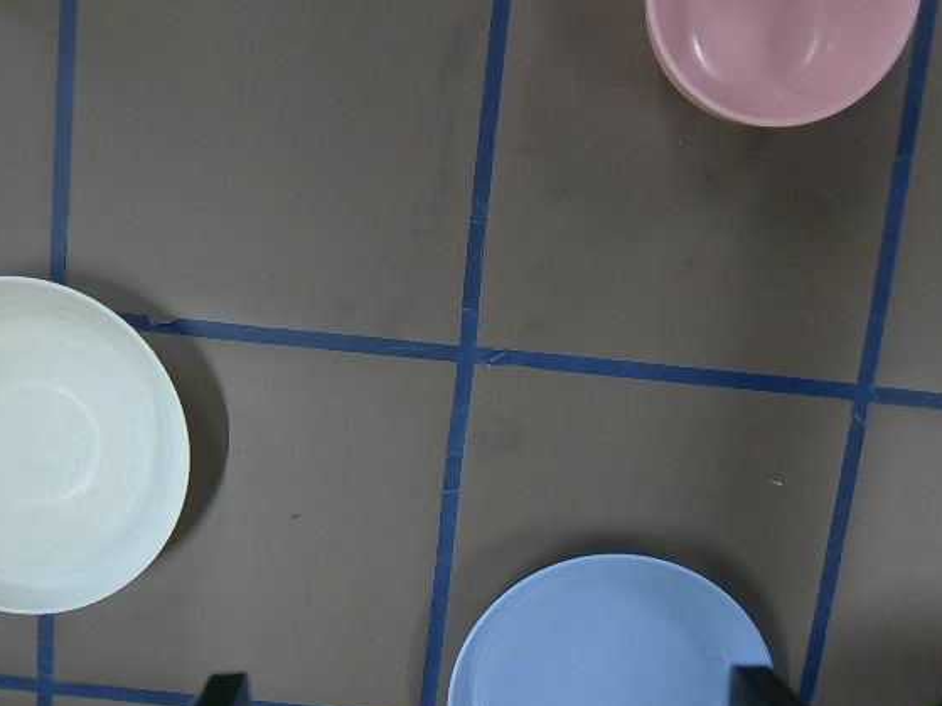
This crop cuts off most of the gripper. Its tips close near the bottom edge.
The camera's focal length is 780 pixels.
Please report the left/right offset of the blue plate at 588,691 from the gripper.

right by 9 cm

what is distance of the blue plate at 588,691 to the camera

50 cm

